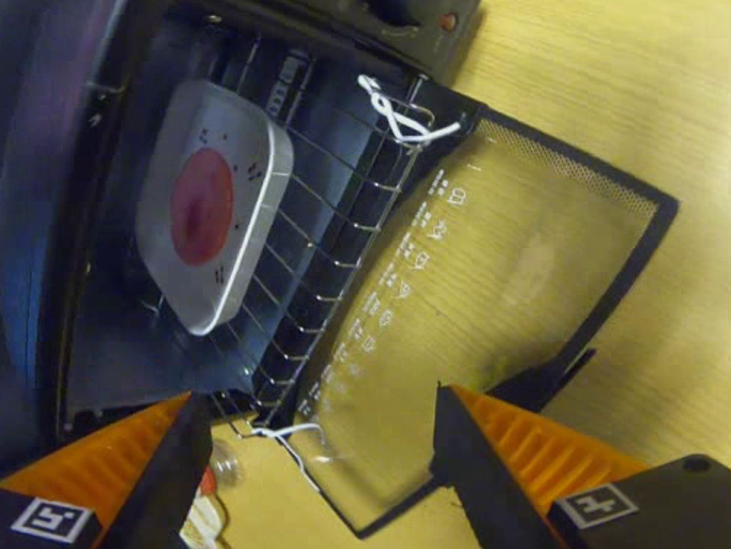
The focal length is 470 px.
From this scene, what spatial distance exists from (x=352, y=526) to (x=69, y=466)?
24.2 cm

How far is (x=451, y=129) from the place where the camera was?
0.638 ft

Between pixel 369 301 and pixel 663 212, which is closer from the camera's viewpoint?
pixel 663 212

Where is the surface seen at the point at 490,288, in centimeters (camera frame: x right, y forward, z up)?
(6.3, 23.1, -0.9)

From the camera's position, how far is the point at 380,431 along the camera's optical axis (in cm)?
26.2

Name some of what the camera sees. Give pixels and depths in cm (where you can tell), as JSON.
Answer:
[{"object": "door handle", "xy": [556, 377], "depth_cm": 21.6}, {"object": "white square plate", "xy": [213, 206]}, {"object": "wire rack", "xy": [324, 234]}]

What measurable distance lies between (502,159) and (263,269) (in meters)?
0.151

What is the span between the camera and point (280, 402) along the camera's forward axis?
0.908 feet

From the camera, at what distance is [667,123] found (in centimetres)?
18.1

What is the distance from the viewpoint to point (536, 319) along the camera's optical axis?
0.223 meters

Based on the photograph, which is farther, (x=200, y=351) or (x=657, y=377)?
(x=200, y=351)

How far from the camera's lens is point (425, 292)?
0.246 metres

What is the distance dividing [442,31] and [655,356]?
8.09 inches

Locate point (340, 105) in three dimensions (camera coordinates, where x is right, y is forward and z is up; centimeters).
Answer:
(-1.1, 21.9, 9.5)

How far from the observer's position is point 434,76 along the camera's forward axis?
0.667ft

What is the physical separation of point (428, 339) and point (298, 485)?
15.9cm

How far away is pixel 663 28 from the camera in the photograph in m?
0.172

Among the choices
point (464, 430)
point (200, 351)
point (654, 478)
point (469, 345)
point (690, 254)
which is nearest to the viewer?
point (654, 478)
